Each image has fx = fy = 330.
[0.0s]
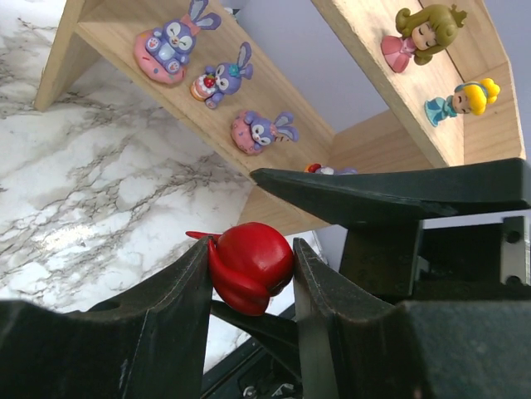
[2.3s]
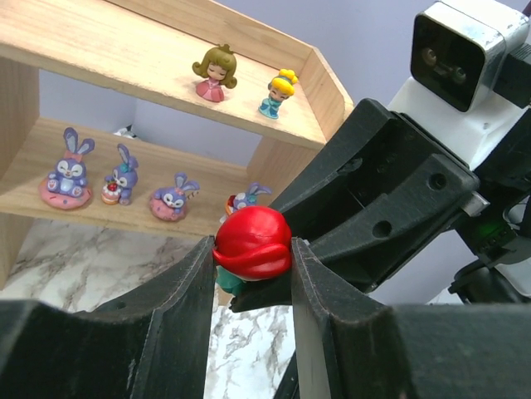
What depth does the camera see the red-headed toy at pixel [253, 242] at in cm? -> 13.2
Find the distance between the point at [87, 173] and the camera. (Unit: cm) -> 49.1
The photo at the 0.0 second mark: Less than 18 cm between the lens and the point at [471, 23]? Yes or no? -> no
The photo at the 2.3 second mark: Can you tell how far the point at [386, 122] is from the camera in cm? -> 16.8
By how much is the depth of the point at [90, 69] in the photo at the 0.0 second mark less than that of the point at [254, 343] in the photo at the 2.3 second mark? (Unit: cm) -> 11.8
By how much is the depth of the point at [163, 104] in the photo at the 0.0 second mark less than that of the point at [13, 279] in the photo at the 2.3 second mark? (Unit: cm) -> 16.7
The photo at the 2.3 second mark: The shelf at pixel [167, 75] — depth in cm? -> 36.0
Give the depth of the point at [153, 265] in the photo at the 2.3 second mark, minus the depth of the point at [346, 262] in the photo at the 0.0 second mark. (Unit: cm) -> 48.1
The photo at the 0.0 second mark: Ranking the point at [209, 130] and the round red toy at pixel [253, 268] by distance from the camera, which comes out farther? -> point at [209, 130]
